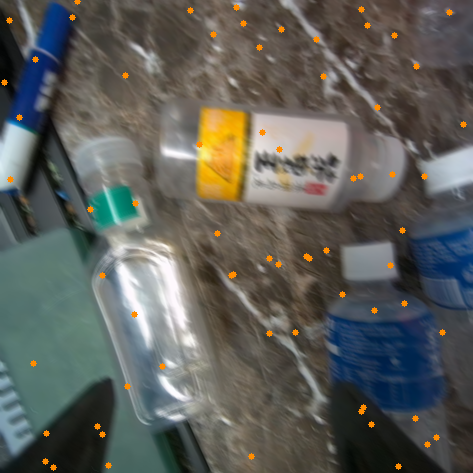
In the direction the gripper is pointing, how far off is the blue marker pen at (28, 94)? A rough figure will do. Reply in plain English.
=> 145 mm ahead.
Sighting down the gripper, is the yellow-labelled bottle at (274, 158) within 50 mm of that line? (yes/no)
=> no
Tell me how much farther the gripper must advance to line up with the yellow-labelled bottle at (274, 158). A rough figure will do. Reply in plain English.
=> 91 mm from the fingertips.
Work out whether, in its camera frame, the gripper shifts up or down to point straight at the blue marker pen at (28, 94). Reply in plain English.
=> Up, in the image.
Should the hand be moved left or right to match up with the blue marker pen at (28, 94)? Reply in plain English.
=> From what I can see, left.
